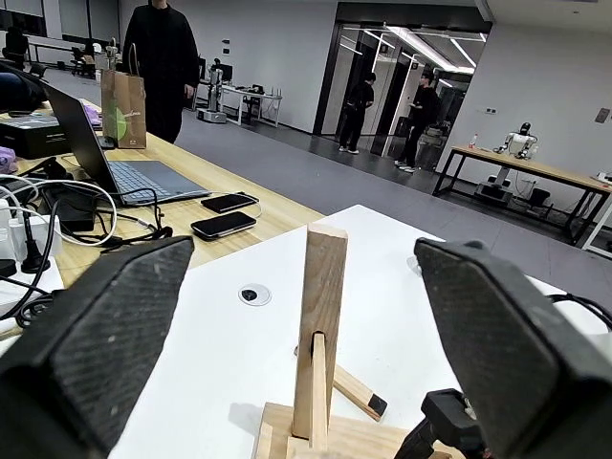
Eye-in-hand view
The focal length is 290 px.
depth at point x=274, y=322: 18.1 inches.
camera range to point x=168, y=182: 35.0 inches.
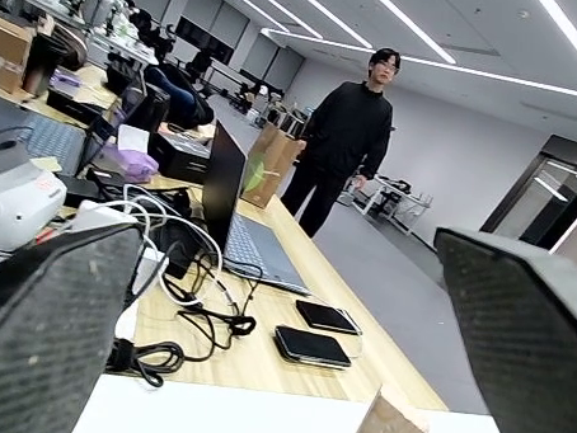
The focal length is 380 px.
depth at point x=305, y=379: 24.7 inches.
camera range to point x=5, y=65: 39.7 inches.
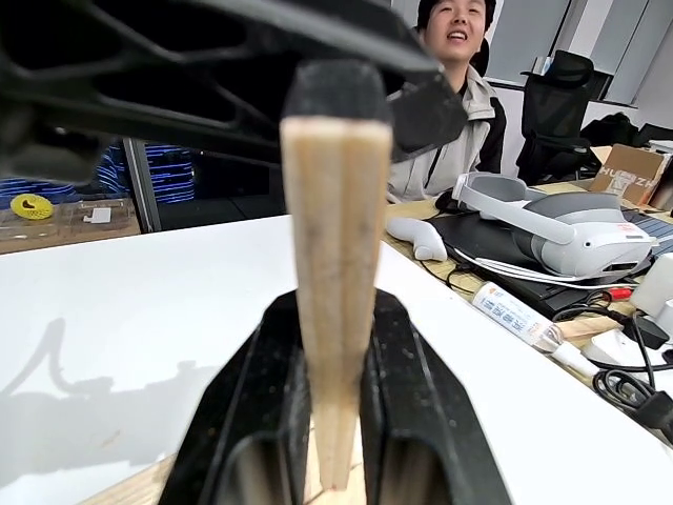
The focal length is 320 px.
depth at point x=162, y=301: 13.8 inches.
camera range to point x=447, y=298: 16.4 inches.
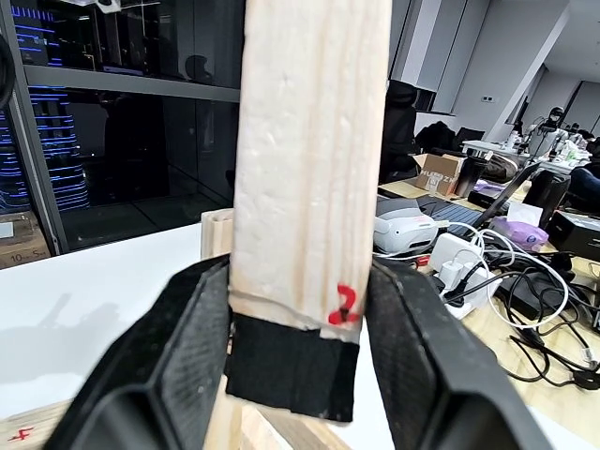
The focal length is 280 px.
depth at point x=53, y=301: 15.7 inches.
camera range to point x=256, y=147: 3.2 inches.
